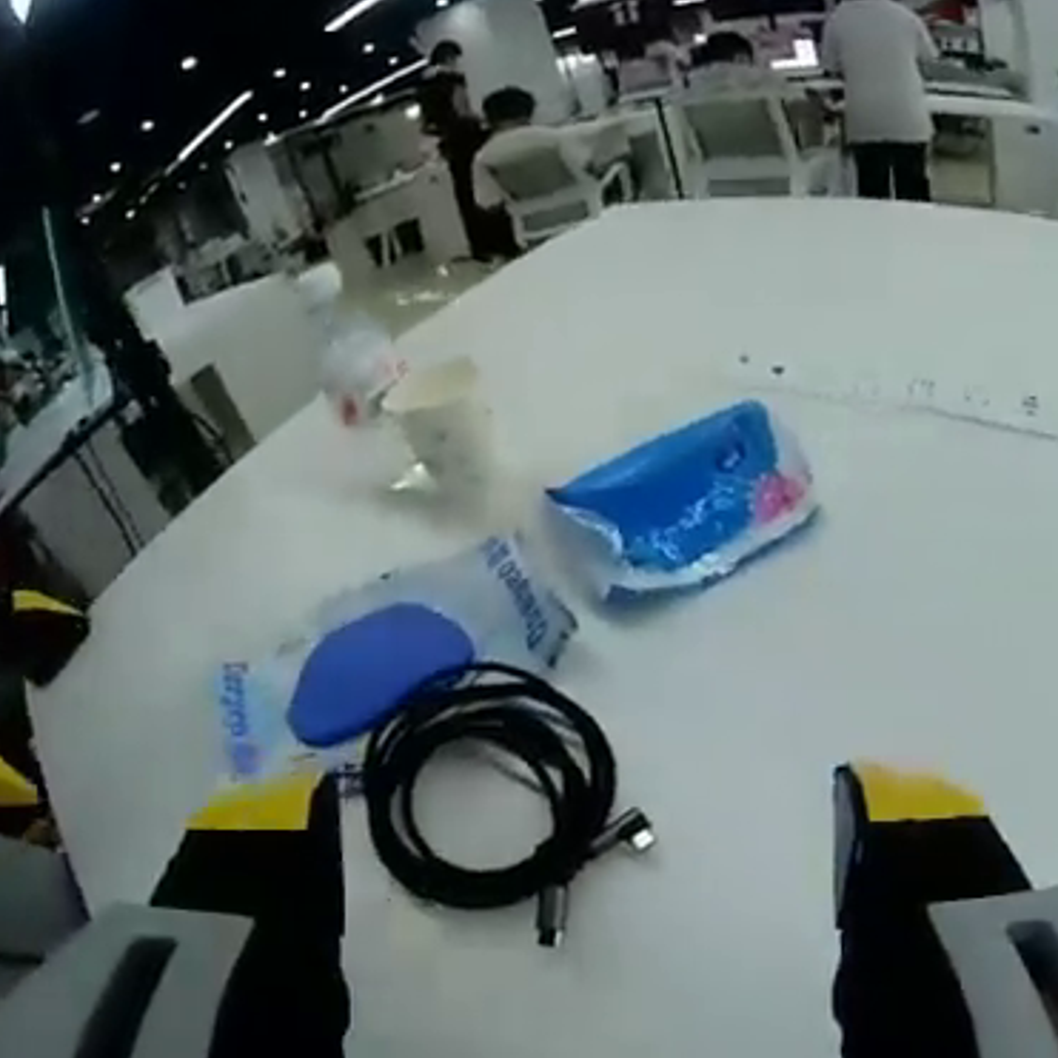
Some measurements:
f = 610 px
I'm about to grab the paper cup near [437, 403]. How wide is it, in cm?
about 5.6cm
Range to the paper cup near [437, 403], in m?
about 0.363m
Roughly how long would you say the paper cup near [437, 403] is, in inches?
about 3.3in
